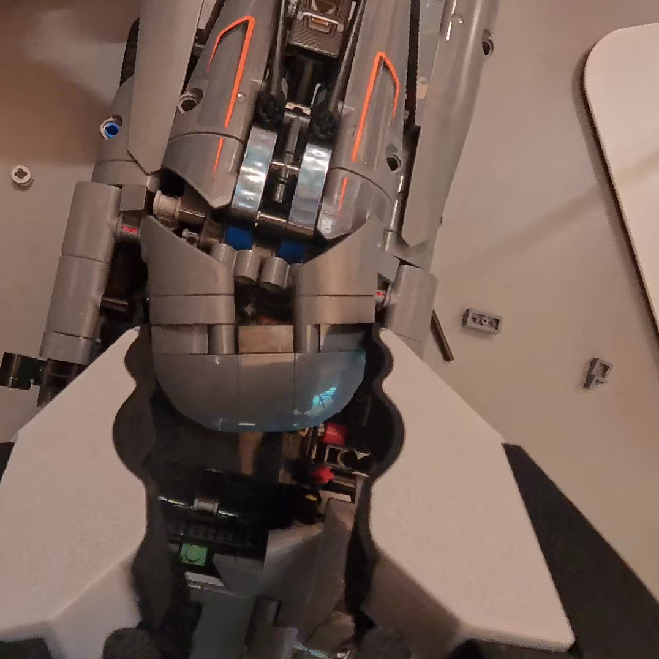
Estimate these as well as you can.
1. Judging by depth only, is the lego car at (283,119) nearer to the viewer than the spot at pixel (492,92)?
yes
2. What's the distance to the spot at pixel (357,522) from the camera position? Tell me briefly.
The spot at pixel (357,522) sits about 74 millimeters away.
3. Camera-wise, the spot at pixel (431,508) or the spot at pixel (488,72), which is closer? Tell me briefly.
The spot at pixel (431,508) is nearer the lens.
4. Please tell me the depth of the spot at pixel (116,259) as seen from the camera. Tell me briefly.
The depth is 151 millimeters.
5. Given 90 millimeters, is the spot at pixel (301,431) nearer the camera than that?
no
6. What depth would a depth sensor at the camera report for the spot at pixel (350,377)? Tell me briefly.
Estimated at 144 millimeters.
